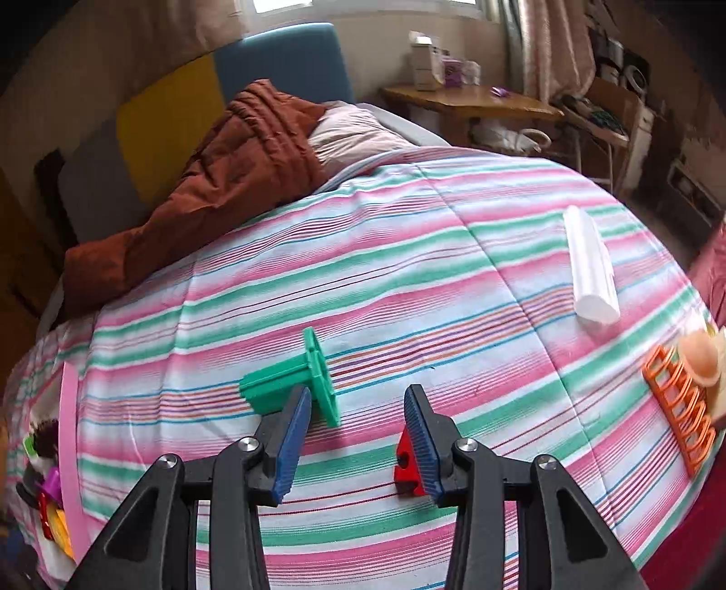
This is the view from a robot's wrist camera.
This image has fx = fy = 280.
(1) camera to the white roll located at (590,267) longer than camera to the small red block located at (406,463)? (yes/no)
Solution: Yes.
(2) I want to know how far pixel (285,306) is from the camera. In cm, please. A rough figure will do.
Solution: 25 cm.
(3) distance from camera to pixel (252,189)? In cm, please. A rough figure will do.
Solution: 32 cm.
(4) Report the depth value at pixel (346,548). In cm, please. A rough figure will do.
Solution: 13 cm.
